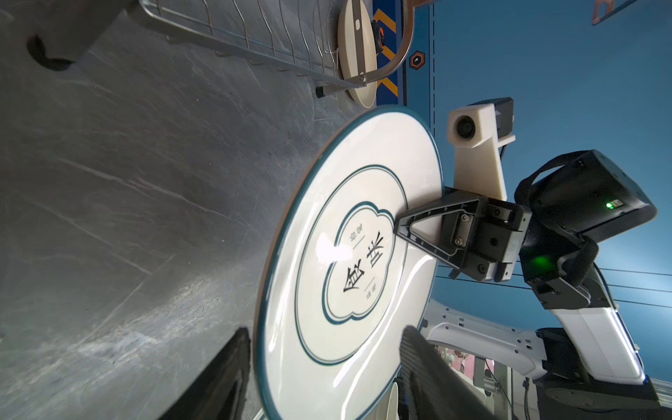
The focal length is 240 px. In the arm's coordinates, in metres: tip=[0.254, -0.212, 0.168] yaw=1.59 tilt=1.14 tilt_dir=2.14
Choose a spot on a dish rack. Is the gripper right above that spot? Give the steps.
Dish rack: at (281, 34)
Where the gripper would land: (283, 330)
Gap right in the picture ≈ 0.153 m
Gap up in the picture ≈ 0.266 m
Picture right, in the arm's axes = (cos(yaw), sin(yaw)) = (cos(1.59), sin(1.59)) = (-0.019, 1.000)
Picture up, in the arm's axes = (-sin(yaw), cos(yaw)) = (-1.000, -0.019)
Move = gap right × picture right + gap up × picture up = 0.153 × (-0.019, 1.000) + 0.266 × (-1.000, -0.019) = (-0.269, 0.148) m
New position = tip + move = (0.254, -0.212) + (-0.269, 0.148) = (-0.015, -0.064) m
Length of the move = √((-0.269)² + 0.148²) = 0.307 m
Lined up (within 0.02 m)? 0.307 ≥ 0.02, so no
